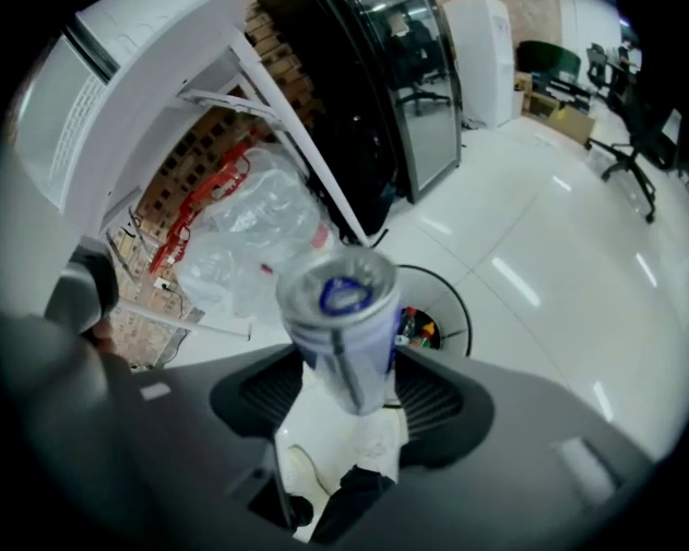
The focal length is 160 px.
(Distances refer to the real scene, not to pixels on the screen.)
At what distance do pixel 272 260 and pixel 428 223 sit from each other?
567 millimetres

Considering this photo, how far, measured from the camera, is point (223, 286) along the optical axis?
0.384 meters

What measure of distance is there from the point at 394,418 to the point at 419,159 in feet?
2.767

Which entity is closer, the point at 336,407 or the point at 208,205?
the point at 208,205

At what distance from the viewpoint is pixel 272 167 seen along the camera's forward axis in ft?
1.016

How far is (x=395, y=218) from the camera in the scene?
25.54 inches

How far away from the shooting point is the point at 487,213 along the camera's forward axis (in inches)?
18.89

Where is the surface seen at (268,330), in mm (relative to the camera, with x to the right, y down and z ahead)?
(-357, 257, 715)

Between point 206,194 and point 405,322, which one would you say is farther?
point 405,322

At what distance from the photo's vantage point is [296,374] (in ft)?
0.292

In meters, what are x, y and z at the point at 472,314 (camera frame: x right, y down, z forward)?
(0.375, 0.120, 0.406)

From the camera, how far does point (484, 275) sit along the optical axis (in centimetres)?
42.5

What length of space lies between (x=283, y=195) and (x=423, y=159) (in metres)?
0.507

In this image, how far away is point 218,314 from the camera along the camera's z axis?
418mm

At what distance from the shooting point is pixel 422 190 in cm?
58.1

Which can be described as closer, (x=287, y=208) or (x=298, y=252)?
(x=287, y=208)

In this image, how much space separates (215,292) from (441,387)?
0.510 metres
